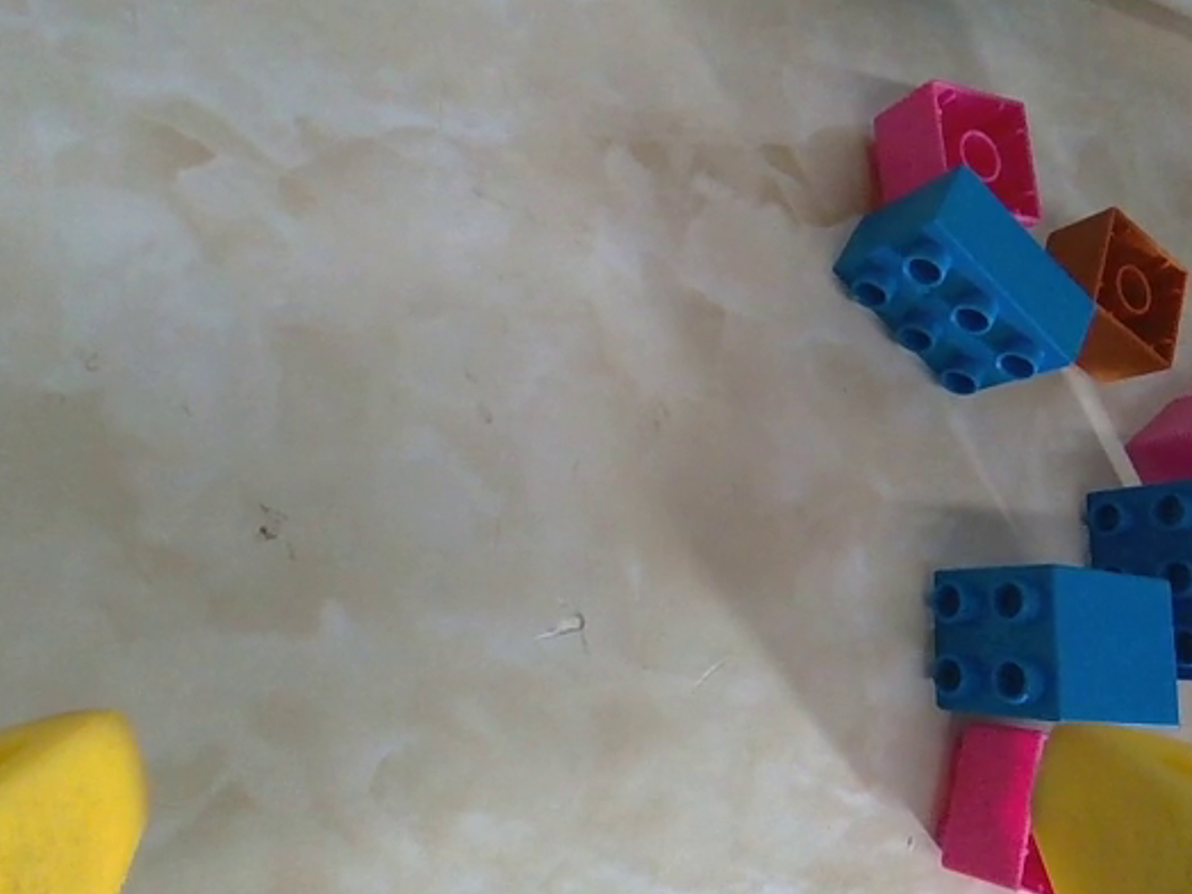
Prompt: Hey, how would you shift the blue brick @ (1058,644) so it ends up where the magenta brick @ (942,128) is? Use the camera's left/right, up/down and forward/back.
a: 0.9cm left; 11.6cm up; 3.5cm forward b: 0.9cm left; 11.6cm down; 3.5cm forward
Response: a

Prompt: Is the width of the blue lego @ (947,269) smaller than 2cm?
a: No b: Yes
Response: a

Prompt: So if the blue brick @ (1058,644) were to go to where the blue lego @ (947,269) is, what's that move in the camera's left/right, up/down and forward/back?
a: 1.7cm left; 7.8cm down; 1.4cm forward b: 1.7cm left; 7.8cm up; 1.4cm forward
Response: b

